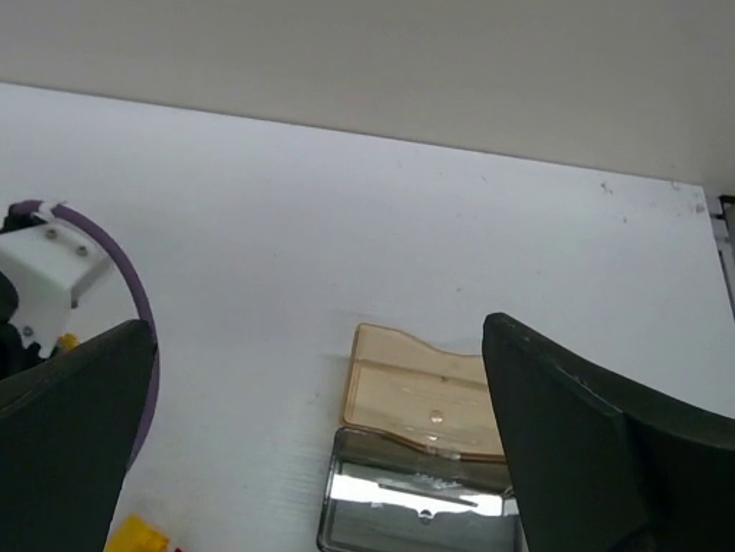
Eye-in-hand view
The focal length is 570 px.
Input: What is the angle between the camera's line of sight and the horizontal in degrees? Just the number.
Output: 62
